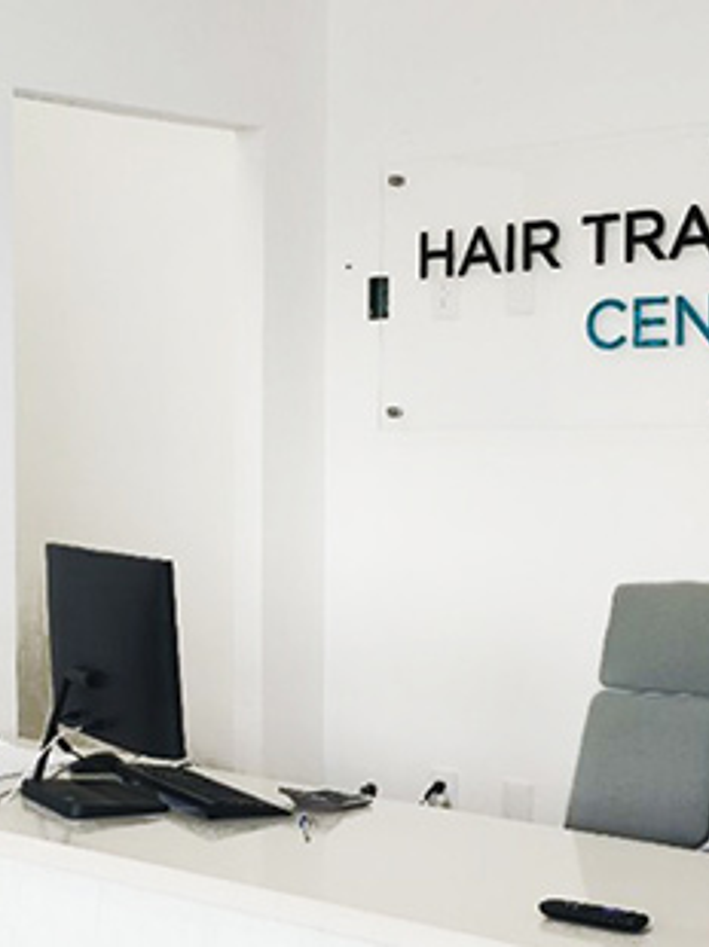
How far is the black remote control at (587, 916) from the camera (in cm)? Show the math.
Edge pixels: (536, 906), (651, 926)
Physical size across the line of sight ≈ 16.0 cm
Size in the image = √((651 − 536)² + (926 − 906)²) = 117 px
Focal length ≈ 2010 px
Depth = focal length × physical size / size in the image = 2010 × 16.0 / 117 = 274.9 cm
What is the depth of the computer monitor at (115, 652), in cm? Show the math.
Edge pixels: (108, 550), (123, 752)
Physical size across the line of sight ≈ 35.5 cm
Size in the image = √((123 − 108)² + (752 − 550)²) = 203 px
Depth = focal length × physical size / size in the image = 2010 × 35.5 / 203 = 351.5 cm
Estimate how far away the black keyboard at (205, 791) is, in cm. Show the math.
Edge pixels: (119, 766), (291, 814)
Physical size across the line of sight ≈ 31.5 cm
Size in the image = √((291 − 119)² + (814 − 766)²) = 179 px
Depth = focal length × physical size / size in the image = 2010 × 31.5 / 179 = 353.7 cm
